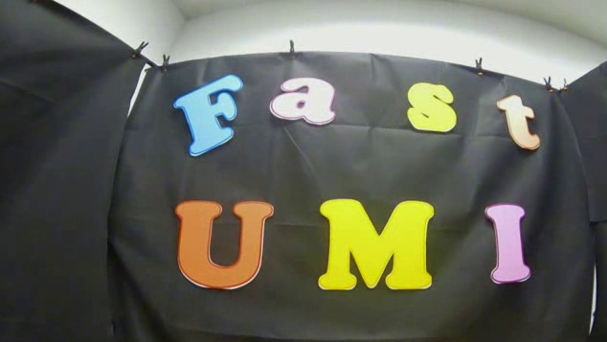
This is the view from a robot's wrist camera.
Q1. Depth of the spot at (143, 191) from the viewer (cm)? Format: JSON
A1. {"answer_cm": 99.1}

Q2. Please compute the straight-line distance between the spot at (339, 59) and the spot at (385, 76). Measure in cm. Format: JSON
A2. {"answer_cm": 19.8}

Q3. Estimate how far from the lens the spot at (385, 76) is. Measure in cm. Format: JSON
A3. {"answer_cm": 113.0}

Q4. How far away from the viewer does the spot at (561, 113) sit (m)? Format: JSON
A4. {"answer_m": 1.047}

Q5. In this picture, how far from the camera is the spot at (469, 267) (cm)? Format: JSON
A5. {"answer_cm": 82.8}

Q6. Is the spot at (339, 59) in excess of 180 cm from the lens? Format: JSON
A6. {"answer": false}

